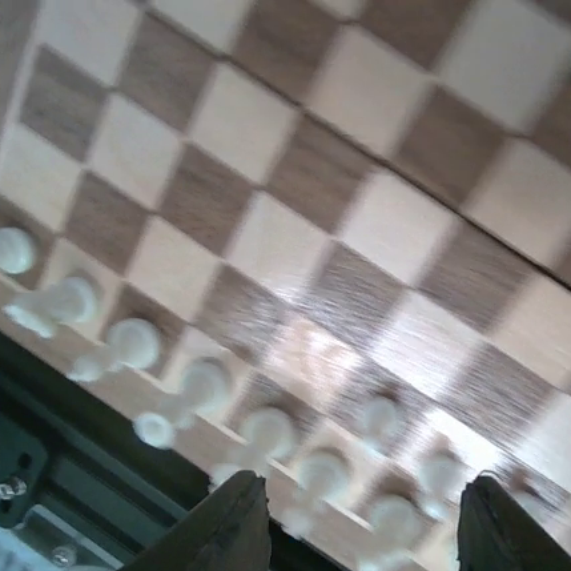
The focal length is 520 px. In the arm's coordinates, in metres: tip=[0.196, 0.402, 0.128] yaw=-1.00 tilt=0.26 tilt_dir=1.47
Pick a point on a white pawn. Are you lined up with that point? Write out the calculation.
White pawn: pixel (7, 252)
Where the gripper would land: (426, 343)
Offset right in the picture ≈ -0.158 m
Offset up in the picture ≈ 0.029 m
Picture right, in the arm's axes = (cos(yaw), sin(yaw)) = (cos(-1.00), sin(-1.00)) = (0.540, -0.841)
Picture up, in the arm's axes = (-sin(yaw), cos(yaw)) = (0.841, 0.540)
Move = offset right * picture right + offset up * picture up = -0.158 * (0.540, -0.841) + 0.029 * (0.841, 0.540) = (-0.061, 0.149) m
Target = tip + move = (0.196, 0.402) + (-0.061, 0.149) = (0.135, 0.551) m
Distance to move = sqrt((-0.061)^2 + 0.149^2) = 0.161 m
Lined up (within 0.02 m)? 0.161 >= 0.02, so no
